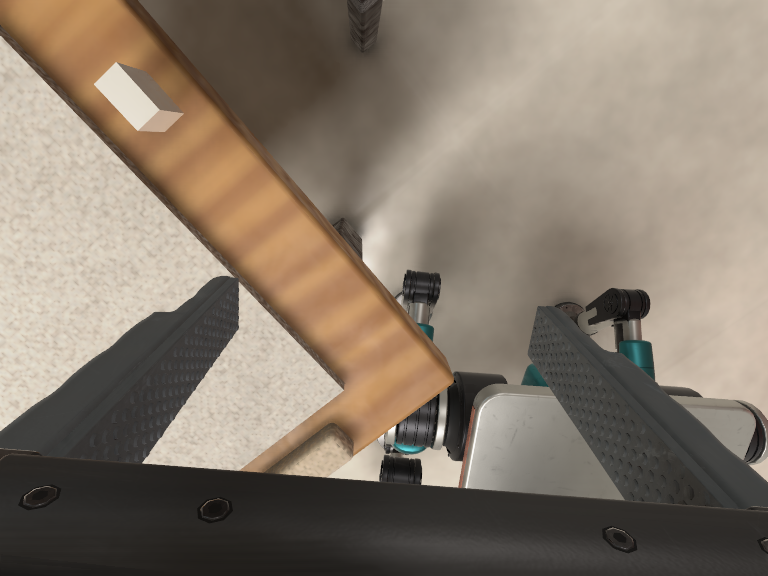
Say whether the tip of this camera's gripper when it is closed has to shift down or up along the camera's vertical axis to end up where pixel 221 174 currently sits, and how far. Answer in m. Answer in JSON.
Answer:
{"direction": "up", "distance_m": 0.092}

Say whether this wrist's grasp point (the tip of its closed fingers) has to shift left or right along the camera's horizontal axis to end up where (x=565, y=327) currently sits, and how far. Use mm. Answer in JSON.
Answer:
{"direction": "right", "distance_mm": 69}

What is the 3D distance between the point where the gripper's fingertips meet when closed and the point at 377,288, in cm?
16.0

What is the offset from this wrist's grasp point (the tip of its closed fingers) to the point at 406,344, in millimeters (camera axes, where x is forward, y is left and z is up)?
(168, -16, -32)

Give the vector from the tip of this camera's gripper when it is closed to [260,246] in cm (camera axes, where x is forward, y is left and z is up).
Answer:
(13.9, 9.2, 4.3)

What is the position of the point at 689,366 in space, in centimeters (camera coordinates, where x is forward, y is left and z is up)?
(121.7, -78.4, -20.1)

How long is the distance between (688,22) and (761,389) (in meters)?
0.93

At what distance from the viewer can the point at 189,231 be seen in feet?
1.08

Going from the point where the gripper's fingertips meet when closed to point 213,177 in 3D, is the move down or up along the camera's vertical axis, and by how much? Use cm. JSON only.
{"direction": "up", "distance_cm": 9.0}

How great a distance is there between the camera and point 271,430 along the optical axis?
1.244 feet

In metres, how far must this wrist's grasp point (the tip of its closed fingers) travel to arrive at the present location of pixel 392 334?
0.17

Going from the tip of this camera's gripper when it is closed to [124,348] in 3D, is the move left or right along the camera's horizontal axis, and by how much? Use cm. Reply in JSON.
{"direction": "left", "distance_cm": 7.3}

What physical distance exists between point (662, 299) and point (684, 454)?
1211mm

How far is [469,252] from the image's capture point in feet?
3.61

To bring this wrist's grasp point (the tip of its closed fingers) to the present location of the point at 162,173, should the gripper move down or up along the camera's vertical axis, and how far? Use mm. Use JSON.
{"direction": "up", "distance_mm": 92}

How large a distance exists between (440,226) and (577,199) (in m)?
0.32

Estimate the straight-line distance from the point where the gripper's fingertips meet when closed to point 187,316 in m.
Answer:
0.08

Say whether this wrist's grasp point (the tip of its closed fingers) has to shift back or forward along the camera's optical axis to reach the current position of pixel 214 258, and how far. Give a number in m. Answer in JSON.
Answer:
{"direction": "forward", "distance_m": 0.128}

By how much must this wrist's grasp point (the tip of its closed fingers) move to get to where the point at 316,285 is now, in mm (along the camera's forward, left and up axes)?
(150, 52, 15)

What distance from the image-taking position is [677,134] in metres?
1.04
